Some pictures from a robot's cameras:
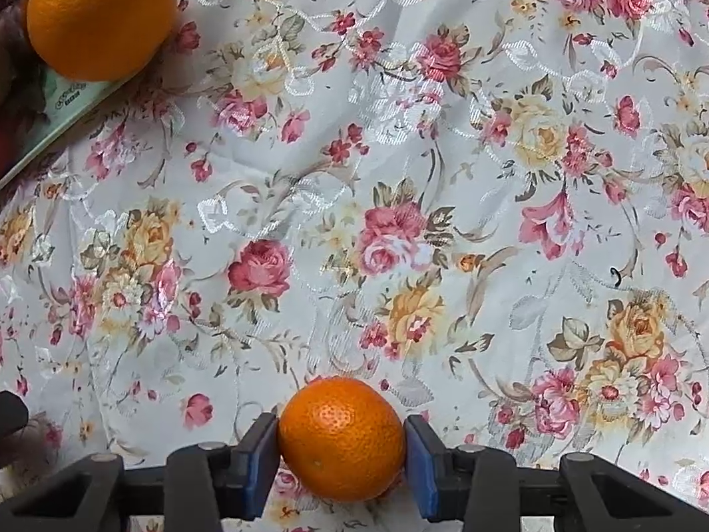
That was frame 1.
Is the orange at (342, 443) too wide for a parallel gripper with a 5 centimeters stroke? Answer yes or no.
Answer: No.
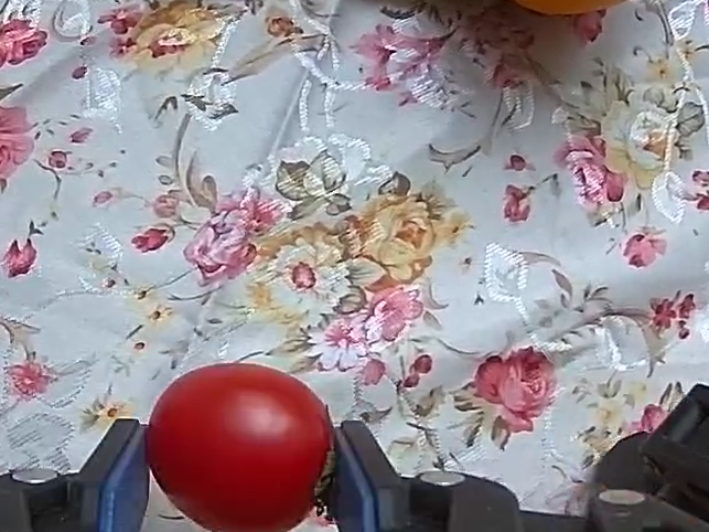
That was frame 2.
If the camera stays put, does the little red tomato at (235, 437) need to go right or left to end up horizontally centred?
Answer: Right.
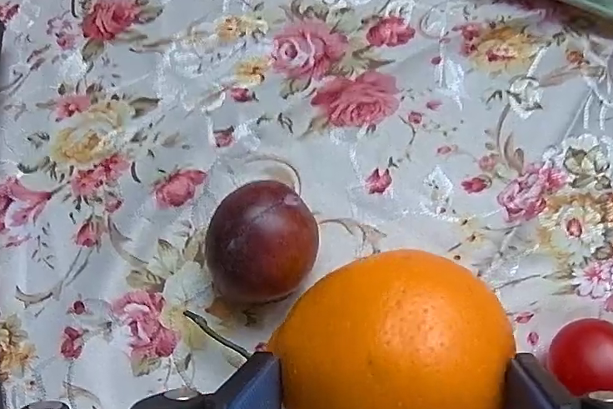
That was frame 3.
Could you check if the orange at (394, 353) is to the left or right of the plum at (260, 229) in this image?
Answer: Right.
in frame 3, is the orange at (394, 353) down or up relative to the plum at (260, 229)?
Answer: Down.
